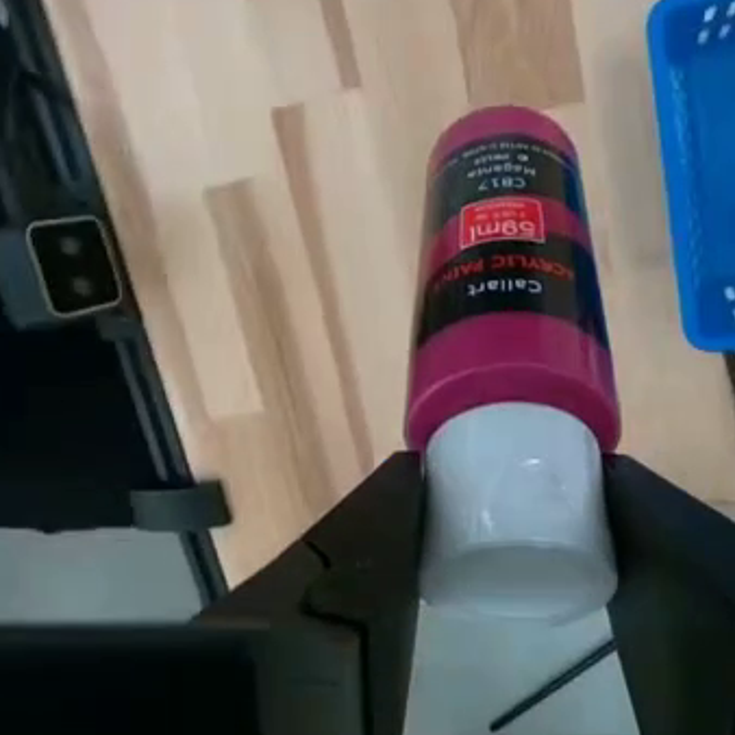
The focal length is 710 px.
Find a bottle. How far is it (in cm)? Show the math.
Position in the image: (514, 390)
Endpoints: (412, 362), (613, 365)
Size in the image = sqrt((613 - 412)**2 + (365 - 362)**2) = 201 px
Physical size ~ 3.1 cm
Distance = focal length * physical size / size in the image = 710 * 3.1 / 201 = 11.0 cm
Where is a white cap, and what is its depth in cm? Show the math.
Position in the image: (518, 544)
Endpoints: (517, 617), (524, 402)
Size in the image = sqrt((524 - 517)**2 + (617 - 402)**2) = 215 px
Physical size ~ 2.9 cm
Distance = focal length * physical size / size in the image = 710 * 2.9 / 215 = 9.6 cm
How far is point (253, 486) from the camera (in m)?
0.372
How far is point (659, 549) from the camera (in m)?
0.078
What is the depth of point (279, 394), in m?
0.352
